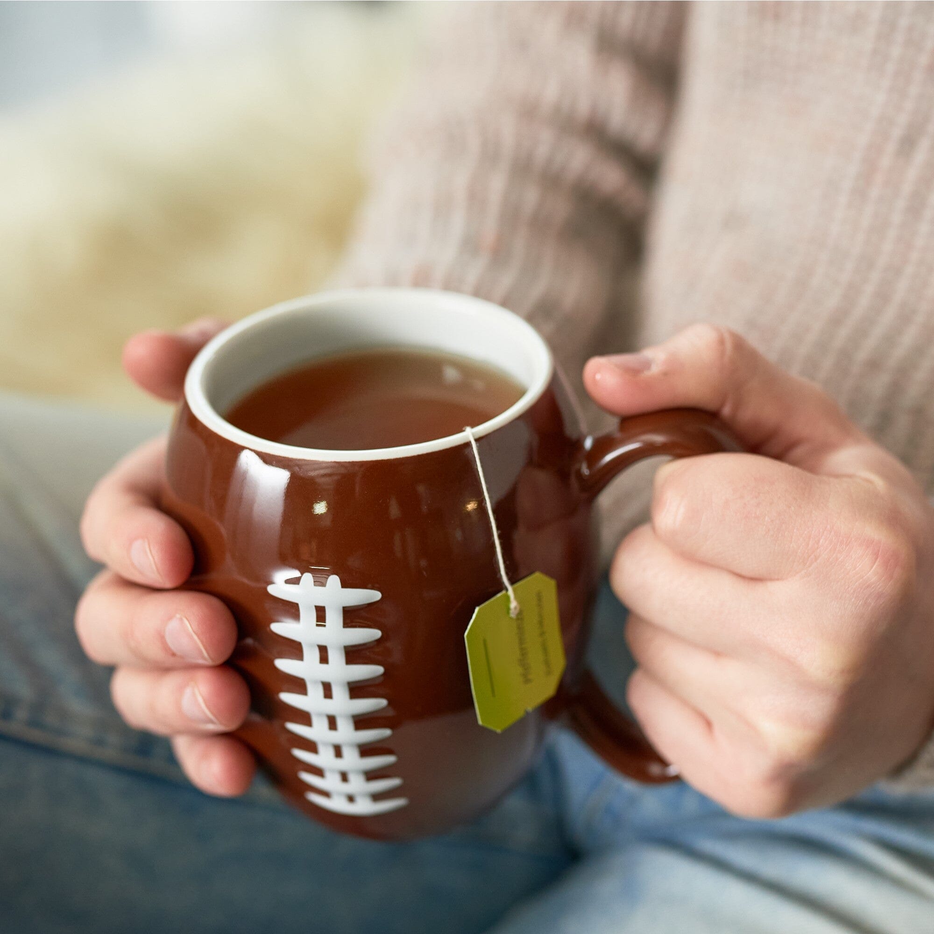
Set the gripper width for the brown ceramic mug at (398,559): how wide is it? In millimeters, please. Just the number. 122
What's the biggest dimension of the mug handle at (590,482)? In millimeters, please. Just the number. 83
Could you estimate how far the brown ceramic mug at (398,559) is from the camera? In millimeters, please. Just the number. 297
